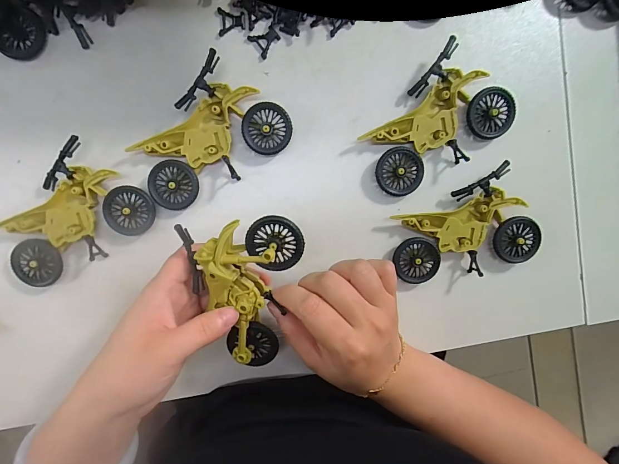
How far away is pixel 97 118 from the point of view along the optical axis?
260 millimetres

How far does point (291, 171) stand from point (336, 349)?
0.143 m

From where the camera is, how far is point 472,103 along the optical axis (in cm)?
25.7

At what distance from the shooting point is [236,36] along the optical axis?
10.04 inches

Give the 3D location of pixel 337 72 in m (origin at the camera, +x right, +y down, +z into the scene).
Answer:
(0.022, -0.127, 0.263)

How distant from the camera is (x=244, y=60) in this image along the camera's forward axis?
25.8cm

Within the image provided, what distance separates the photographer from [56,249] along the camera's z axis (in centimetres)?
25.7

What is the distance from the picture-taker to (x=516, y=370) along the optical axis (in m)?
1.162

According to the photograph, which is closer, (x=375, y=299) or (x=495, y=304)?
(x=375, y=299)

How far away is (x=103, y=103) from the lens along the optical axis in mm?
259

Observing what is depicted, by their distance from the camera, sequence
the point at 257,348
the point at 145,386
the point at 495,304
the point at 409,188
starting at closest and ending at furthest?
the point at 145,386, the point at 257,348, the point at 409,188, the point at 495,304

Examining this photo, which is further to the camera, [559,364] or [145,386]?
[559,364]

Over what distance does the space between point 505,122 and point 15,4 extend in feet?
1.236

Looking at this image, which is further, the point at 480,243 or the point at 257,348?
the point at 480,243

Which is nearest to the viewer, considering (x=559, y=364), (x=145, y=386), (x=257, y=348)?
(x=145, y=386)

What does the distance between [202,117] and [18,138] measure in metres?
0.144

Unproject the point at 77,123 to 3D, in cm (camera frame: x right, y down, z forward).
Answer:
(-18.1, -8.5, 25.8)

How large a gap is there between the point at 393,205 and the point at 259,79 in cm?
14.7

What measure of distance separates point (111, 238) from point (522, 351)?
4.308 feet

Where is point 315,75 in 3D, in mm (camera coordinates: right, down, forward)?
(5, -124, 262)

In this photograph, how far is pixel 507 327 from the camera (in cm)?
37.5

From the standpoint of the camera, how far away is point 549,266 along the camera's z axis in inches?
12.68

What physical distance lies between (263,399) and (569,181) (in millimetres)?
318
